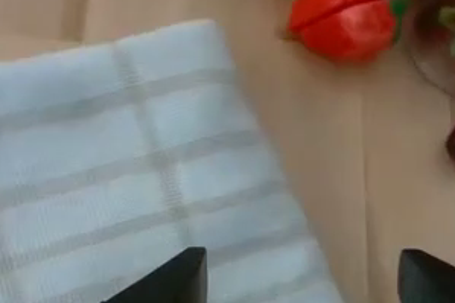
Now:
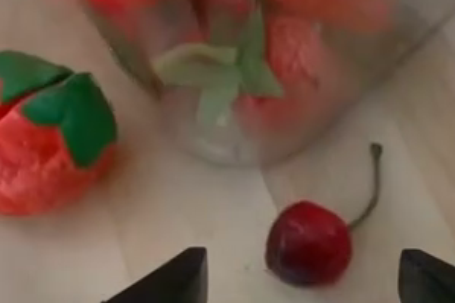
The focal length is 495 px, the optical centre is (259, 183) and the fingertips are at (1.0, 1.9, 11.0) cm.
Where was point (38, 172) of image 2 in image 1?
[375, 36]
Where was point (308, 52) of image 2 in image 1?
out of view
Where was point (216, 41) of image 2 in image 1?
out of view
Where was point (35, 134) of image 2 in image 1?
[387, 16]
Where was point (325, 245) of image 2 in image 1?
out of view
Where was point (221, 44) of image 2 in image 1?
out of view
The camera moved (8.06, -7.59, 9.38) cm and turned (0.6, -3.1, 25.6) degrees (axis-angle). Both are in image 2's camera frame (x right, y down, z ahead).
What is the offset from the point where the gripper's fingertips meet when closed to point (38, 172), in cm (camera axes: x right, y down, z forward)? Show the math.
In image 1: (375, 36)
Lens distortion: small
Corrected for the turn = (375, 36) rotated by (-0.6, 3.1, -25.6) degrees = (327, -2)
Disparity in x = 327 - 38 = 289 px
Pixels from centre = 327 - 259 = 68 px
Depth = (focal length * move right - pixels from centre * move ahead) / disparity = (495 * 8.06 - 68 * 9.38) / 289 = (3989.7 - 637.84) / 289 = 3351.86 / 289 = 11.6 cm
Right of the camera = (x - centre x) * depth / focal length = (38 - 259) * 11.6 / 495 = -5.2 cm
Down from the camera = (y - centre y) * depth / focal length = (172 - 183) * 11.6 / 495 = -0.3 cm
Offset = (right, down, depth) - fingertips = (-5.2, -0.3, 11.6) - (1.0, 1.9, 11.0) = (-6.2, -2.2, 0.6) cm
Between the fingers? no
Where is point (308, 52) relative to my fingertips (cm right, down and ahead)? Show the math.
In image 1: out of view, so can't triangulate
Depth ≈ 12.6 cm
Right of the camera = (x - centre x) * depth / focal length = (308 - 259) * 12.6 / 495 = 1.2 cm
Down from the camera = (y - centre y) * depth / focal length = (52 - 183) * 12.6 / 495 = -3.3 cm
Offset = (right, down, depth) - fingertips = (1.2, -3.3, 12.6) - (1.0, 1.9, 11.0) = (0.2, -5.2, 1.6) cm
Between the fingers? no
